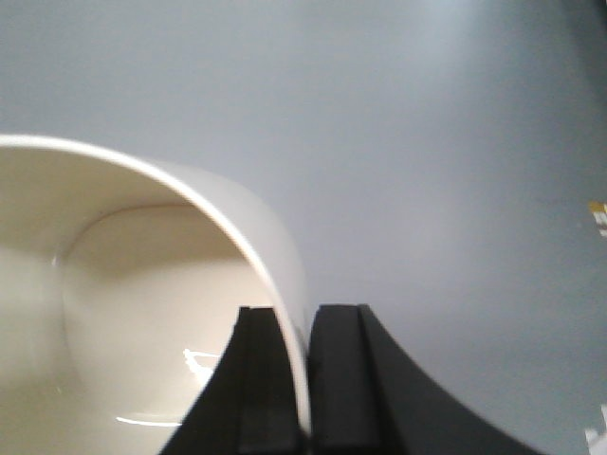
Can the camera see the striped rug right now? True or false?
False.
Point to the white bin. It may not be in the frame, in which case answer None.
(142, 284)
